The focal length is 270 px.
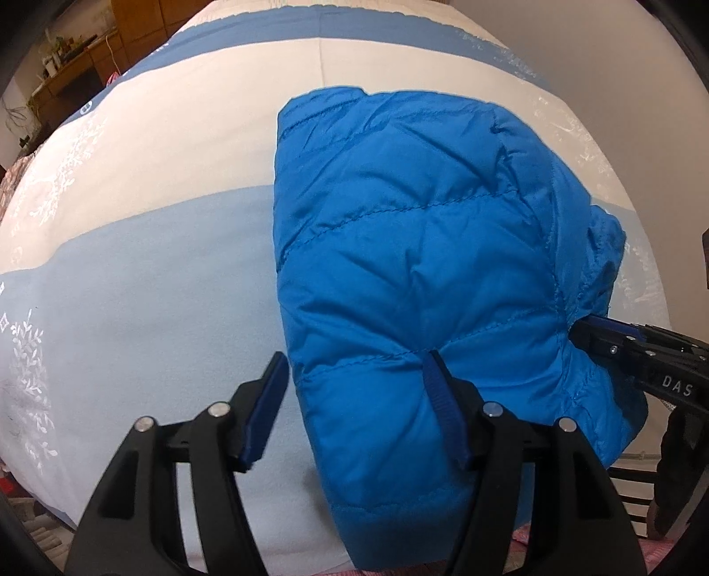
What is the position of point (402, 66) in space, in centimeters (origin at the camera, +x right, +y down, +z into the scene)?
(6.5, -30.3, 26.9)

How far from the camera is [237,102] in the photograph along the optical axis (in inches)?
8.57

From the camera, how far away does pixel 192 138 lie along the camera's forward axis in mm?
202

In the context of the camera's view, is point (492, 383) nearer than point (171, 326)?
Yes

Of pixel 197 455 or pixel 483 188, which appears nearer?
pixel 197 455

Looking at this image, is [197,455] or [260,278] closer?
[197,455]

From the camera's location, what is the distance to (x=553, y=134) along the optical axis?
0.313 meters

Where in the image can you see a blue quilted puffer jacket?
(417, 248)

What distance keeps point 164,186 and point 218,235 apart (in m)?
0.086

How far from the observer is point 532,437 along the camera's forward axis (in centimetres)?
6.0

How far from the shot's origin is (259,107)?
22.1 cm

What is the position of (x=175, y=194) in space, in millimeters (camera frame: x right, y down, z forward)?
(-156, -83, 188)

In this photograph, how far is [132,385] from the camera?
0.446 ft

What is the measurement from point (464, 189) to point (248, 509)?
24.1 cm

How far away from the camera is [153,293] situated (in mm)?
160

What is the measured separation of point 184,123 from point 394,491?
345mm

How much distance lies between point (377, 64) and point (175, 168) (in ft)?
0.899

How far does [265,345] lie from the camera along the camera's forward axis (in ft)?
0.528

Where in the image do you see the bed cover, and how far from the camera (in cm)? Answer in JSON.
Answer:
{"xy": [133, 275], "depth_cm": 16.0}
